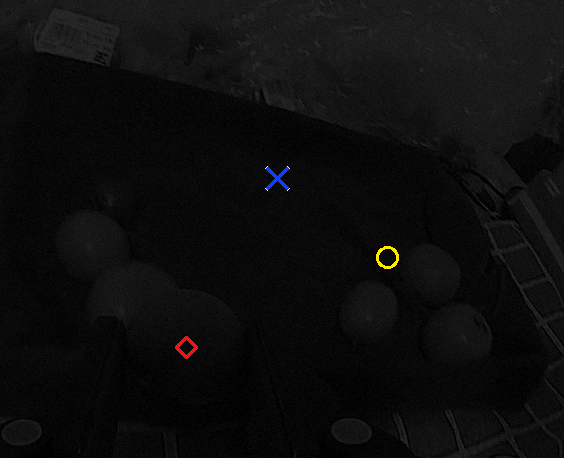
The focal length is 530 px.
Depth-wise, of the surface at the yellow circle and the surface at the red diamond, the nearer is the surface at the red diamond.
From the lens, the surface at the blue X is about 35.7 centimetres away.
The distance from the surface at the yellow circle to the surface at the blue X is 9.2 centimetres.
